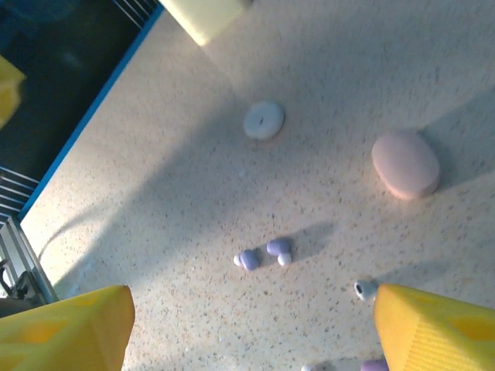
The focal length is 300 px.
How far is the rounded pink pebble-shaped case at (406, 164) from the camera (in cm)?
24.6
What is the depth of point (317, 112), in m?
0.332
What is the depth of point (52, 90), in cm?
63.4
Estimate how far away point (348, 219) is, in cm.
26.6
